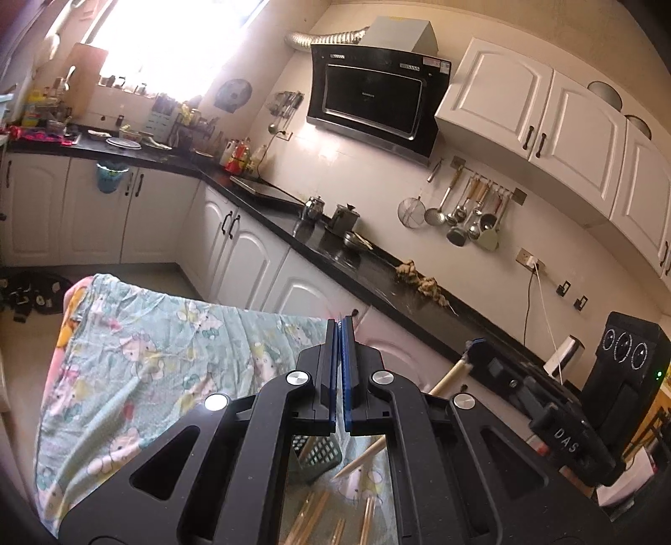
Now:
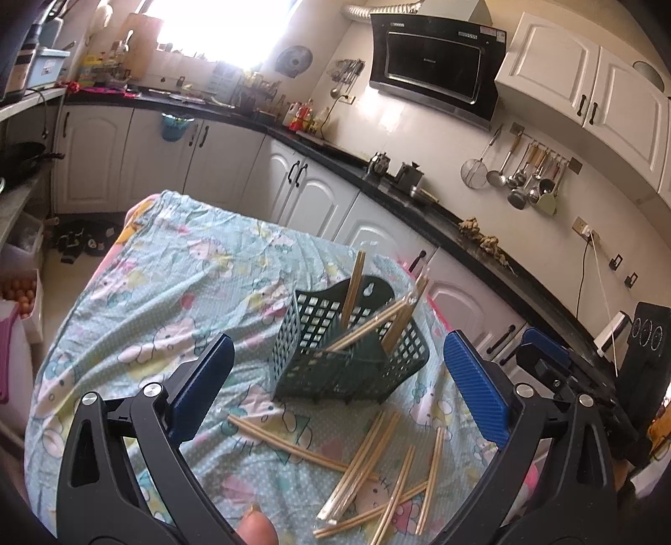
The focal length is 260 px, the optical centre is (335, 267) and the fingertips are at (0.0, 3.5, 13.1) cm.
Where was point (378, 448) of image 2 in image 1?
[309, 524]
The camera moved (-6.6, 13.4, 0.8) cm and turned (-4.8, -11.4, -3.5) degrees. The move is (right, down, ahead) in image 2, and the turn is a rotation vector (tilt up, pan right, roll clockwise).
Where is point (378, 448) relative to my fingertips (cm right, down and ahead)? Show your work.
Same point in image 1: (309, 524)
Lens distortion: too large to triangulate
Depth by eye: about 26.9 cm
Right of the camera: about 5.5 cm
Down from the camera: about 23.2 cm
Offset = (right, down, depth) - fingertips = (5.5, 23.2, 26.9) - (0.0, 3.5, 13.1) = (5.5, 19.7, 13.8) cm
Between the fingers? no
